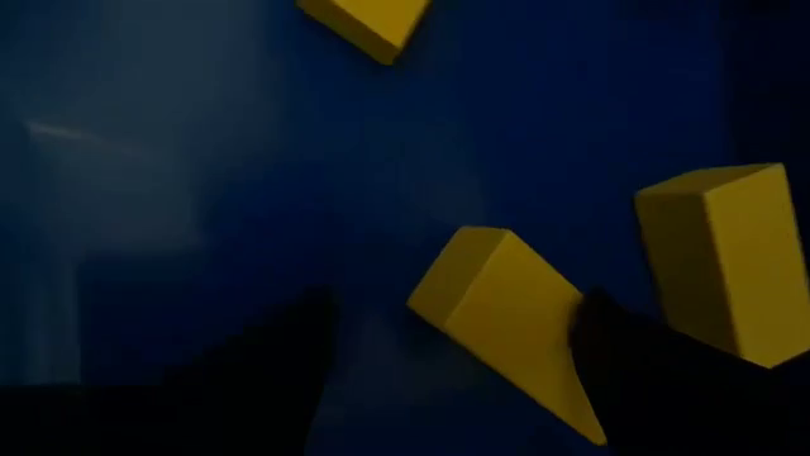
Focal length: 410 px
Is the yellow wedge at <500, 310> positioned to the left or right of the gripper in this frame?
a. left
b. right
b.
